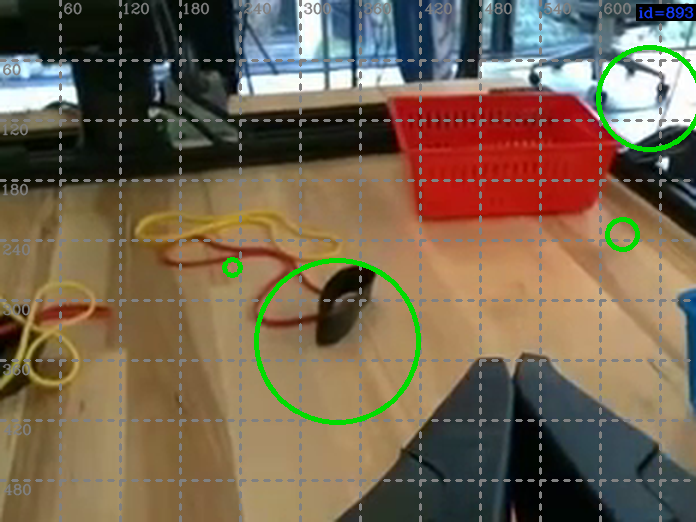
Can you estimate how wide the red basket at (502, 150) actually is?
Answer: approximately 14.5cm
